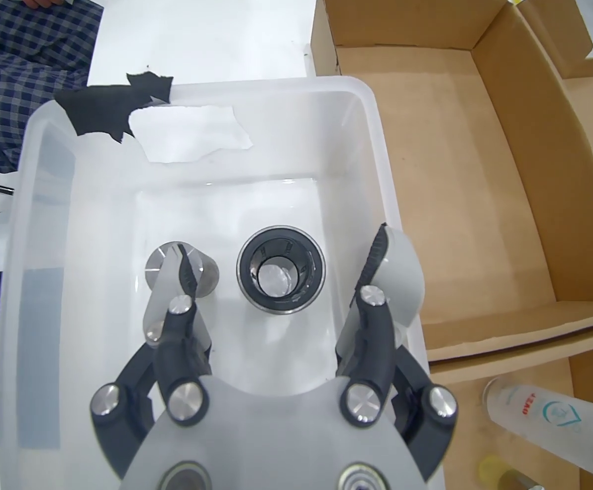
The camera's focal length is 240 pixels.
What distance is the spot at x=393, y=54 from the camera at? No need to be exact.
About 26cm.
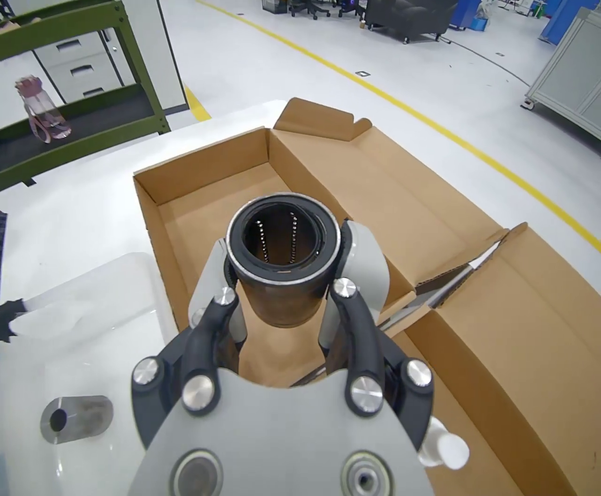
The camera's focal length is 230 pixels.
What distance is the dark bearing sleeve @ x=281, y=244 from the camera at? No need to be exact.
About 13cm.
